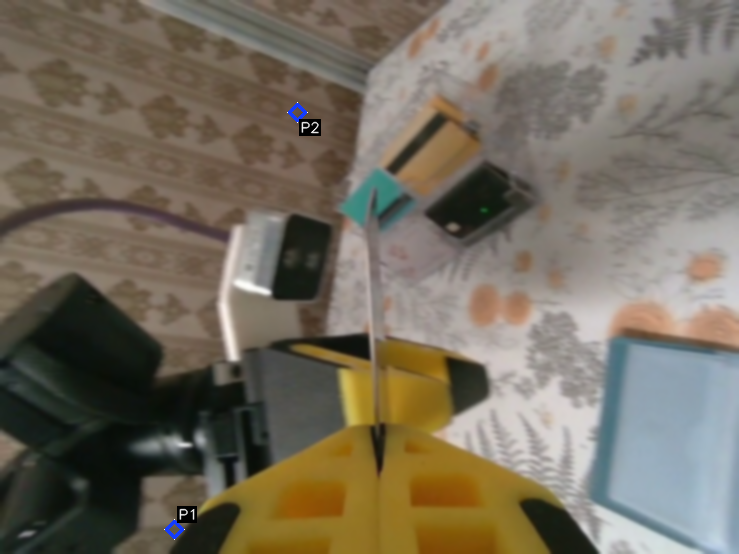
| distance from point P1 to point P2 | 688mm |
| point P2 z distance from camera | 769mm |
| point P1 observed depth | 669mm |
